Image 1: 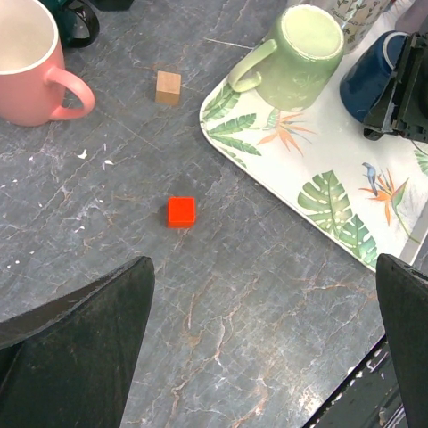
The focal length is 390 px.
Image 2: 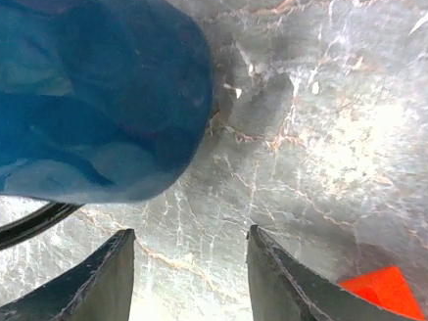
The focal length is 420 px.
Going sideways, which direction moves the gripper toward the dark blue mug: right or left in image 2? left
